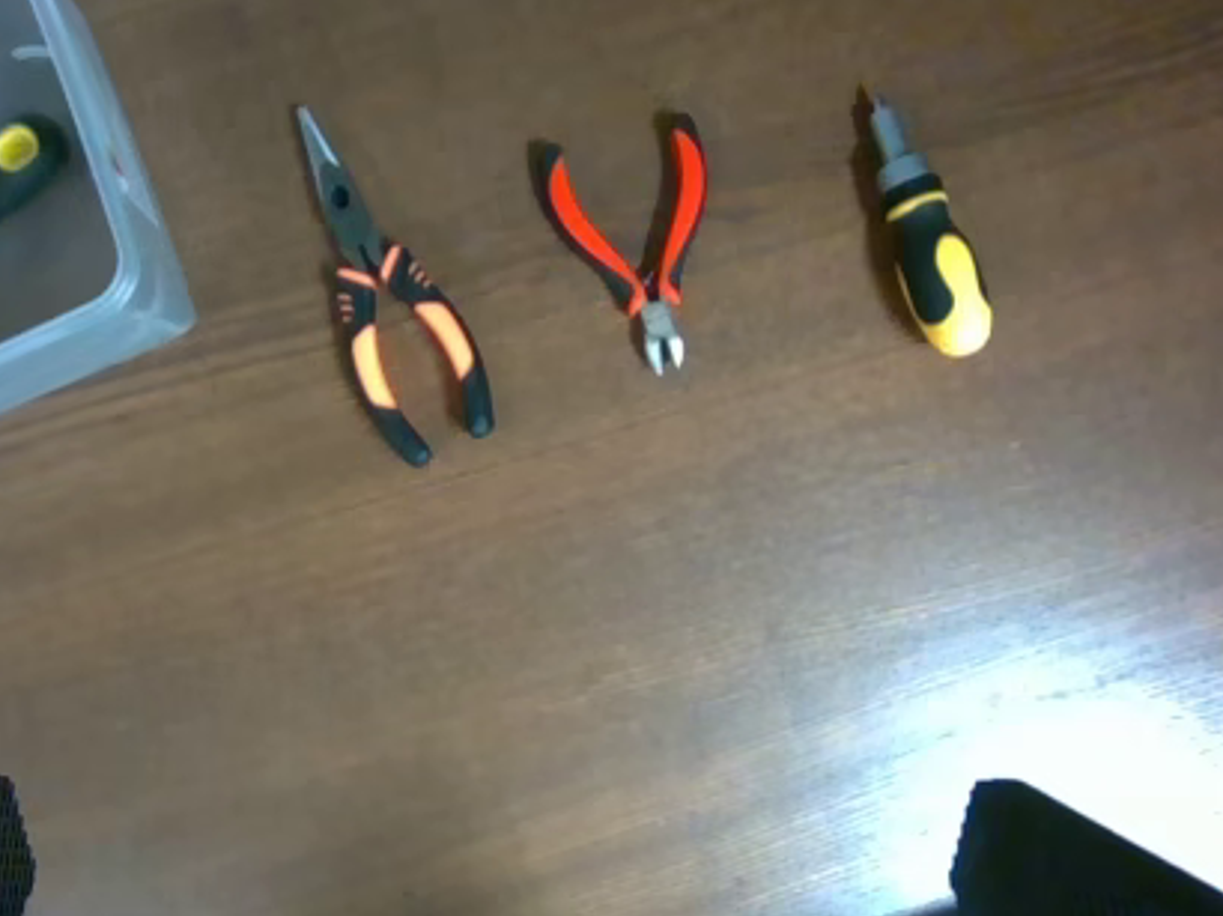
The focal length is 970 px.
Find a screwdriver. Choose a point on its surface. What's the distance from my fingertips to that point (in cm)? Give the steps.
Where the fingertips would meet: at (487, 827), depth ≈ 9.5 cm
Screwdriver: at (938, 275), depth ≈ 40.0 cm
Ahead = object depth - fingertip depth = 40.0 - 9.5 = 30.5 cm
Right of the fingertips ≈ 18.6 cm
Down from the fingertips ≈ -11.6 cm
Distance = √(ahead² + right² + down²) = √(30.5² + 18.6² + (-11.6)²) = 37.6 cm
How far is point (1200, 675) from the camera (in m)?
0.412
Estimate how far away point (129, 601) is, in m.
0.432
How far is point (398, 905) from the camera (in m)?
0.421
